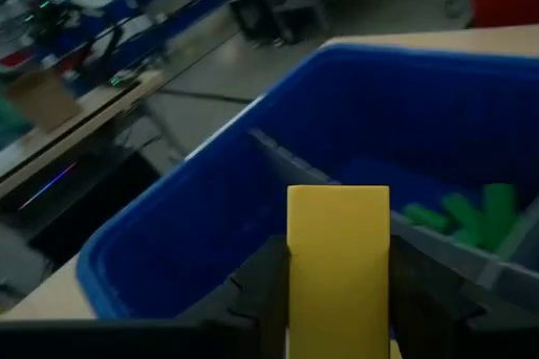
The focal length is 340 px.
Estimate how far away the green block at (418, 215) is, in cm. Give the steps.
Physical size ≈ 6.8 cm
Endpoints: (403, 208), (447, 228)
Apparent size = √((447 − 403)² + (228 − 208)²) = 48 px
Distance from the camera = focal length × physical size ÷ apparent size = 340 × 6.8 ÷ 48 = 48.2 cm
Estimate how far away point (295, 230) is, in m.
0.096
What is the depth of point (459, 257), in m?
0.246
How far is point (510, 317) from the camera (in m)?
0.058
